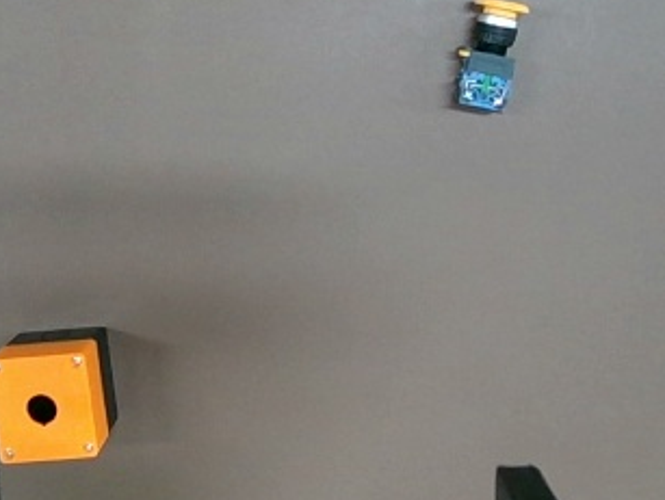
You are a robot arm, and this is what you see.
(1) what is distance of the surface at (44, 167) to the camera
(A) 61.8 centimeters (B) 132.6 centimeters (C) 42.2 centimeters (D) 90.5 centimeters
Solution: A
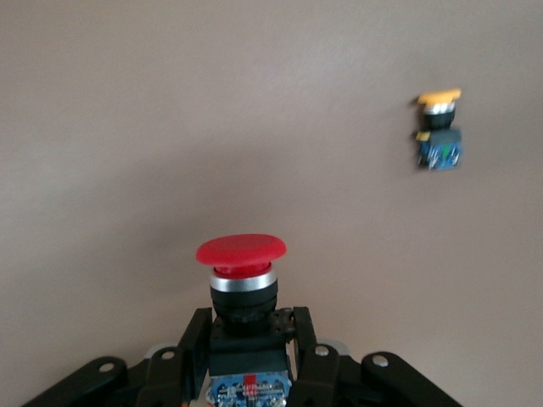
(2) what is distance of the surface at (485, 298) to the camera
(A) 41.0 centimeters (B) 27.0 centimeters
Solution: A
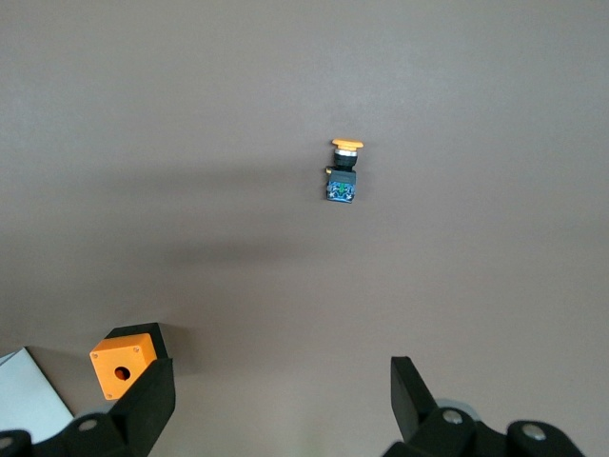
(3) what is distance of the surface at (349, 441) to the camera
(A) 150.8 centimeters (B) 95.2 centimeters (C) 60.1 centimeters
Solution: C
